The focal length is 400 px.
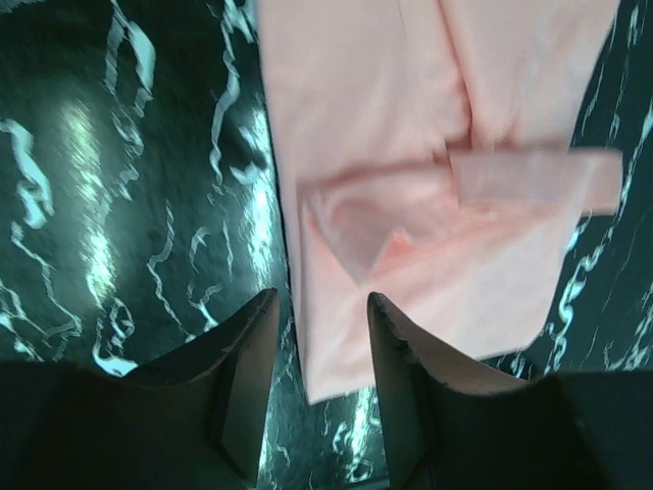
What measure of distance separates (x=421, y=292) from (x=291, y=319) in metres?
0.09

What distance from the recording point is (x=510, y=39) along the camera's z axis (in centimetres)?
23.7

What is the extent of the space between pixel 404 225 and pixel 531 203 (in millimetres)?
87

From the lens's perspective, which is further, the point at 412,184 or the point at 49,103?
the point at 412,184

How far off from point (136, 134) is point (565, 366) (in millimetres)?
458

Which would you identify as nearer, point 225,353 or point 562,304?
point 225,353

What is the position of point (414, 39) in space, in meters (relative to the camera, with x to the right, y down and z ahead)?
(0.049, -0.118, 0.223)

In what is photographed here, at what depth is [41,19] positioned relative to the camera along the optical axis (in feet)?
0.57

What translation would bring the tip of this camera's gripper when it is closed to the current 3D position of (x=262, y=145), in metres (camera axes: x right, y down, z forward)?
(-0.035, -0.078, 0.077)

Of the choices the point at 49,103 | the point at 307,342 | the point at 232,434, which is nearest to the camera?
the point at 232,434

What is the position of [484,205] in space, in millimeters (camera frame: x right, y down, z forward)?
(97, -27, 247)

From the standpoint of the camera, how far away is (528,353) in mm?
393

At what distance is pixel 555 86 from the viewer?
261 mm

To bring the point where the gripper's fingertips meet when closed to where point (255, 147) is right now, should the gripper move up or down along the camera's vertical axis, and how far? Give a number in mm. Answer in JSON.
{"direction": "up", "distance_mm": 77}

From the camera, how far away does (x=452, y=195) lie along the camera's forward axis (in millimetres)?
251

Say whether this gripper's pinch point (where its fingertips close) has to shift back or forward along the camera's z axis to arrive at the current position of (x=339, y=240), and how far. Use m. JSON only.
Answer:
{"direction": "forward", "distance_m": 0.087}

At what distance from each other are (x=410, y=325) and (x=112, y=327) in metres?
0.21

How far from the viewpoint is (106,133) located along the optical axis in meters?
0.20

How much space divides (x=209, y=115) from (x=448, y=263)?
172 millimetres

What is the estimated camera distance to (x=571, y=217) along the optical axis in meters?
0.28

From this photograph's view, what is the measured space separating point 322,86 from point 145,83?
9.1cm

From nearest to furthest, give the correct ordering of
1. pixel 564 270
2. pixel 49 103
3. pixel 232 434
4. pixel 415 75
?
1. pixel 232 434
2. pixel 49 103
3. pixel 415 75
4. pixel 564 270

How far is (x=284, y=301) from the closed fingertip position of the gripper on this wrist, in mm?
131

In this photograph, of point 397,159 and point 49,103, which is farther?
point 397,159

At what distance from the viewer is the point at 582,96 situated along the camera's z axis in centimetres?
27.2

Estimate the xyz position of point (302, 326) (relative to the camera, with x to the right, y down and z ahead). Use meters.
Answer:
(-0.017, 0.051, 0.264)

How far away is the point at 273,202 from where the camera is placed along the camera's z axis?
9.57 inches
